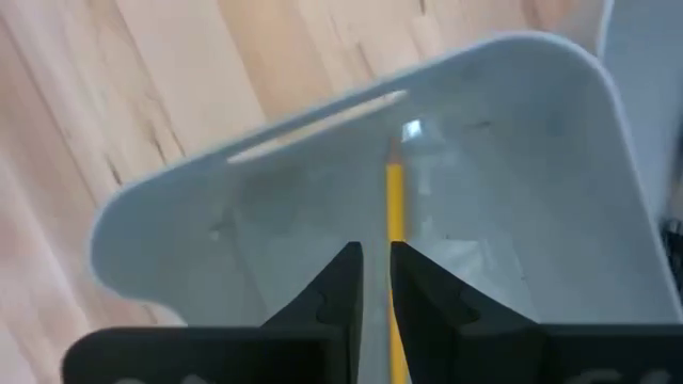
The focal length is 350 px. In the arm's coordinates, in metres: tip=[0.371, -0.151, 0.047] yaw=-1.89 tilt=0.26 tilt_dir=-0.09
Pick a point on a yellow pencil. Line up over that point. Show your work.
Yellow pencil: at (395, 214)
Where the gripper would land: (371, 218)
Gap right in the picture ≈ 0.010 m
Gap up in the picture ≈ 0.003 m
Picture right, in the arm's axes = (cos(yaw), sin(yaw)) = (cos(-1.89), sin(-1.89)) = (-0.314, -0.949)
Picture up, in the arm's axes = (-sin(yaw), cos(yaw)) = (0.949, -0.314)
Move = gap right × picture right + gap up × picture up = 0.010 × (-0.314, -0.949) + 0.003 × (0.949, -0.314) = (0.000, -0.010) m
Target = tip + move = (0.371, -0.151) + (0.000, -0.010) = (0.371, -0.161) m
Distance to move = √(0.000² + (-0.010)²) = 0.010 m
Lined up already (within 0.02 m)? 0.010 < 0.02, so yes
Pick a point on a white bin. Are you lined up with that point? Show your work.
White bin: at (172, 203)
Where the gripper would land: (371, 218)
Gap right in the picture ≈ -0.068 m
Gap up in the picture ≈ 0.014 m
Picture right, in the arm's axes = (cos(yaw), sin(yaw)) = (cos(-1.89), sin(-1.89)) = (-0.314, -0.949)
Picture up, in the arm's axes = (-sin(yaw), cos(yaw)) = (0.949, -0.314)
Move = gap right × picture right + gap up × picture up = -0.068 × (-0.314, -0.949) + 0.014 × (0.949, -0.314) = (0.035, 0.060) m
Target = tip + move = (0.371, -0.151) + (0.035, 0.060) = (0.406, -0.091) m
Distance to move = √(0.035² + 0.060²) = 0.069 m
Lined up (within 0.02 m)? 0.069 ≥ 0.02, so no
